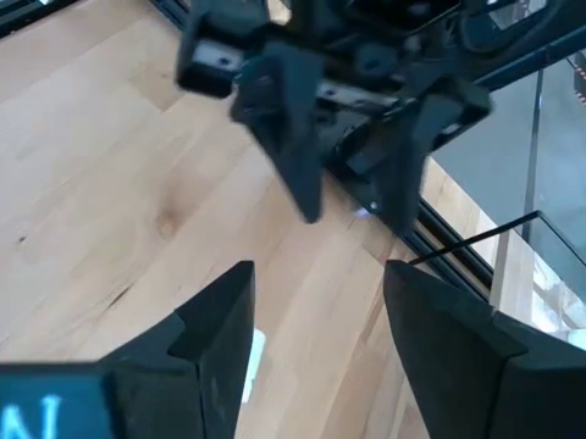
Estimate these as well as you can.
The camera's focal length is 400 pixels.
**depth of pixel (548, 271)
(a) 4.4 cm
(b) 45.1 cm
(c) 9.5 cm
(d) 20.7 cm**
b

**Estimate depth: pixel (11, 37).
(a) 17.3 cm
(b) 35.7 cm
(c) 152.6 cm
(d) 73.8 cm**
b

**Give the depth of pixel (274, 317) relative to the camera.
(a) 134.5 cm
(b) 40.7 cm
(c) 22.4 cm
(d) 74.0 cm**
b

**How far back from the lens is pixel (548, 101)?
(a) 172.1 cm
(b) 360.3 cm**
b

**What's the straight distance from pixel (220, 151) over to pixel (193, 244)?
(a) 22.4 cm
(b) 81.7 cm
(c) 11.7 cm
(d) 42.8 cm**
c

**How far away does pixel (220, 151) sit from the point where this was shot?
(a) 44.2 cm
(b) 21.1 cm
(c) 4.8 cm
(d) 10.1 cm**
a

